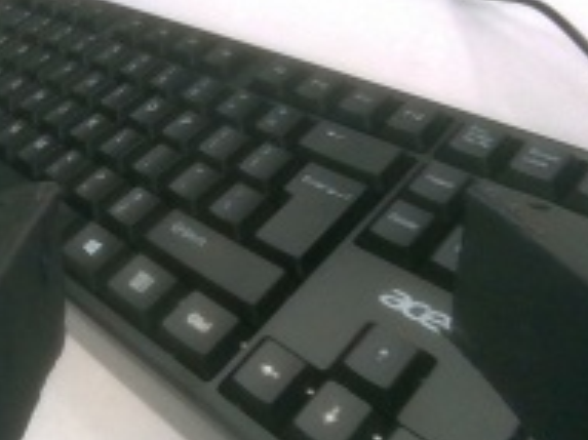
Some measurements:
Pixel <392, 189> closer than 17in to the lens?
Yes
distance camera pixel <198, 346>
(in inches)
Roughly 6.8in
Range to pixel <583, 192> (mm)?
Roughly 191mm
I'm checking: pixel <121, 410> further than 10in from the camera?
No
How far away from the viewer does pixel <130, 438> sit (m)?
Roughly 0.179m
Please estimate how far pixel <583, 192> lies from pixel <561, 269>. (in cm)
Roughly 12.1cm
